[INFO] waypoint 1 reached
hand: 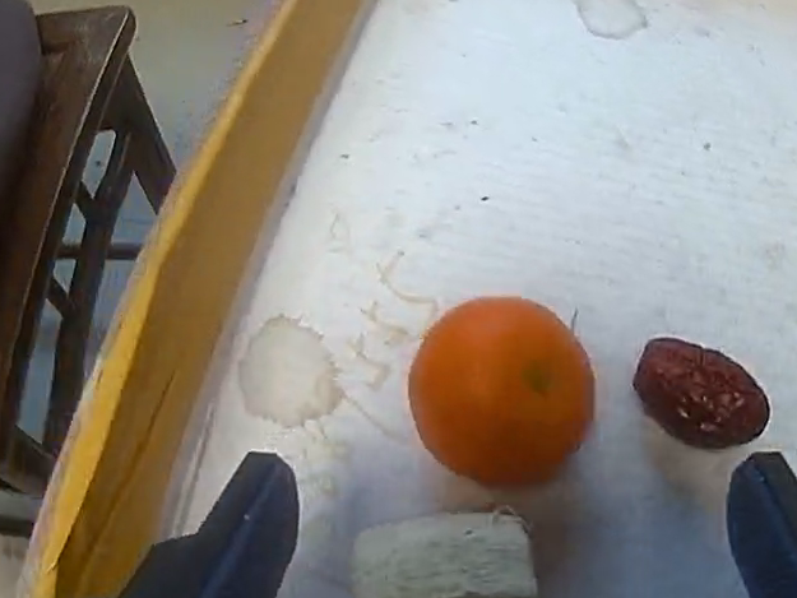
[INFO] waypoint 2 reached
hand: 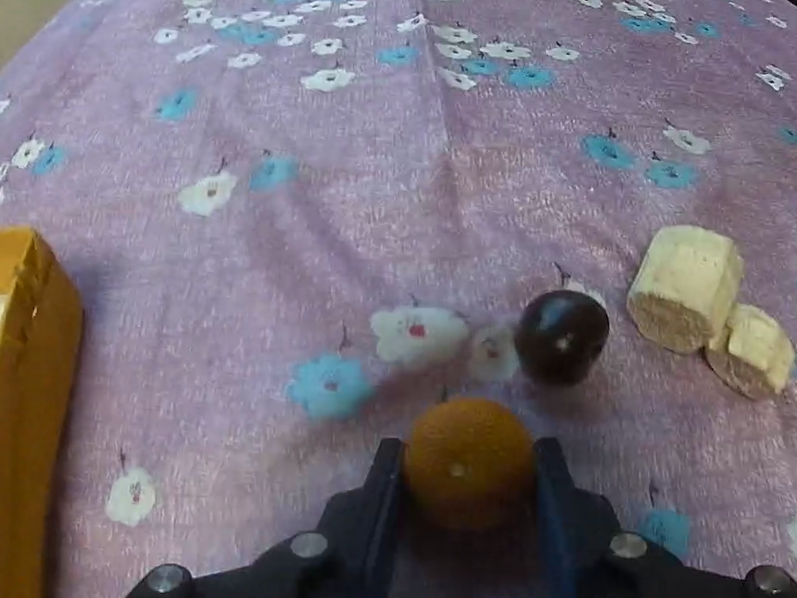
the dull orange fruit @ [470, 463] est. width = 2.9 centimetres
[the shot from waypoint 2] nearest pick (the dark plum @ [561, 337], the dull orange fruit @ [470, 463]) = the dull orange fruit
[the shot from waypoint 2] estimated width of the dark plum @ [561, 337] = 2.5 centimetres
